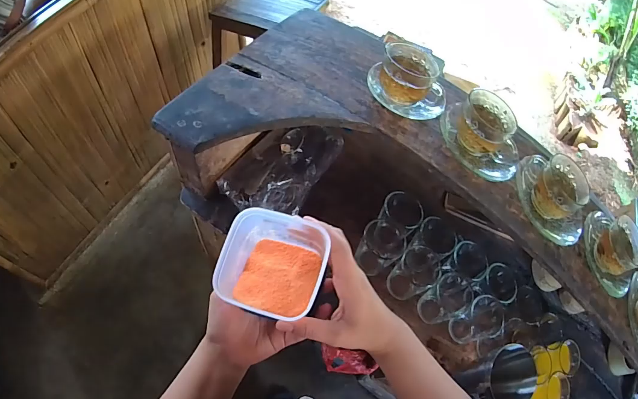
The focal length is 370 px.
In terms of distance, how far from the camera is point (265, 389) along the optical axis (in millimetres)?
1195

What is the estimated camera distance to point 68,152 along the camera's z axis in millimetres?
961

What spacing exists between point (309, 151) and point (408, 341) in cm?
34.0

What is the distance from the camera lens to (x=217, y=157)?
0.519m

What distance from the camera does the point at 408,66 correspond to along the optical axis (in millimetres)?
520

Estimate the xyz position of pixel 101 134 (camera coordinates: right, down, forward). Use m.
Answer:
(-0.700, -0.242, 1.061)

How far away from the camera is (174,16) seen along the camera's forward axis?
1.085 metres

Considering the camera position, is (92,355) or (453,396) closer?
(453,396)

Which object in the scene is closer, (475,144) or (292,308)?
(292,308)

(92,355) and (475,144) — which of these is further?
(92,355)

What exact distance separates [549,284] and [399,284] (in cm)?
31.7

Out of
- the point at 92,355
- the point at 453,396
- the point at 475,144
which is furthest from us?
the point at 92,355

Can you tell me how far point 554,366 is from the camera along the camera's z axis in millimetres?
448

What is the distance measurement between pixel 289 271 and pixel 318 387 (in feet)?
3.410

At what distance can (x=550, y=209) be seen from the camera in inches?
17.74

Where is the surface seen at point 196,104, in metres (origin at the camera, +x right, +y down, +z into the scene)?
(-0.164, -0.136, 0.484)

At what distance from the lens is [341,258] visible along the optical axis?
0.327 meters

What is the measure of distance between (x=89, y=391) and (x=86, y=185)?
31.07 inches

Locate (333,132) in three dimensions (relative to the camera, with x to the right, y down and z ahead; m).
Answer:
(0.028, -0.122, 0.669)

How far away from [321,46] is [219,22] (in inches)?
26.17

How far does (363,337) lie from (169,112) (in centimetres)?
38.2

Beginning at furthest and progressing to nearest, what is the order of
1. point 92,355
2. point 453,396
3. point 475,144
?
point 92,355
point 475,144
point 453,396

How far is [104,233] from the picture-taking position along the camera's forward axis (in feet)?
4.301
